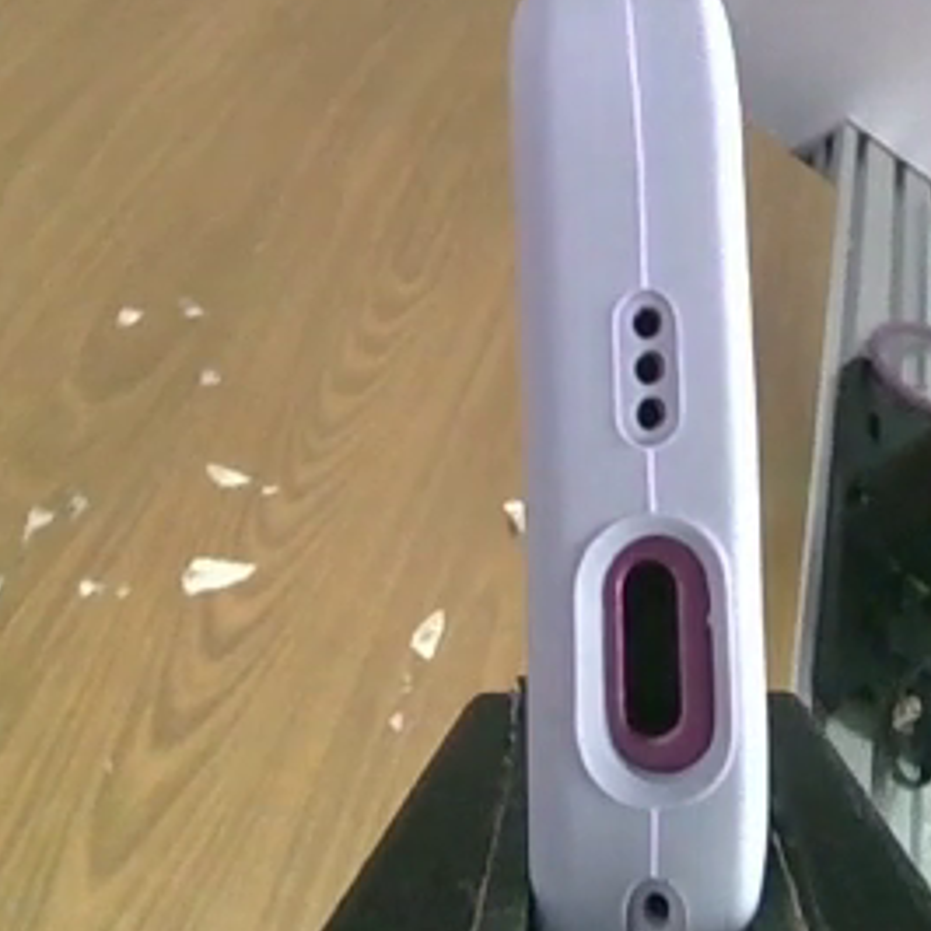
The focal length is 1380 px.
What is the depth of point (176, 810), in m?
0.352
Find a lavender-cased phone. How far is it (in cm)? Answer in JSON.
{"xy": [645, 719], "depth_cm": 6.9}
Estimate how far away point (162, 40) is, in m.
0.523
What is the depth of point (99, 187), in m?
0.460
